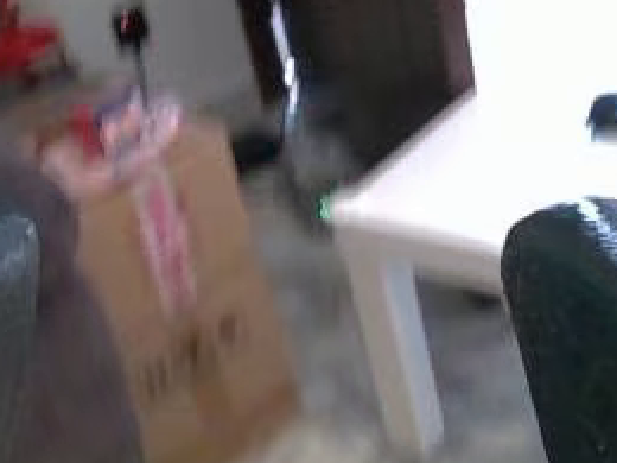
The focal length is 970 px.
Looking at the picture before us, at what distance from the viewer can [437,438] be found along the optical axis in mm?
1151

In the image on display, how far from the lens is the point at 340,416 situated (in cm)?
123.7

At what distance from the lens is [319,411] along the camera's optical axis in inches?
49.17

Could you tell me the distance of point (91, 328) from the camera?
32.47 inches

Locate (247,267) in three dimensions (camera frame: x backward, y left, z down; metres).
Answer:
(-1.142, 0.073, 0.043)

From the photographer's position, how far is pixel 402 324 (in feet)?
3.45

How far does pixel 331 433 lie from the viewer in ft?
3.99

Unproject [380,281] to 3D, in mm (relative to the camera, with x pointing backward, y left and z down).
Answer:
(-1014, -72, 52)

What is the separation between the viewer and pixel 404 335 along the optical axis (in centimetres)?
106.0

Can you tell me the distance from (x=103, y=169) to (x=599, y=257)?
96.9cm

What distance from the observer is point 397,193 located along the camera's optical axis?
3.302 ft

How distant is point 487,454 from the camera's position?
1141 mm

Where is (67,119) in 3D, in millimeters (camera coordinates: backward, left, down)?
(-1089, 279, -128)

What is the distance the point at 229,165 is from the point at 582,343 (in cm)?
101.7
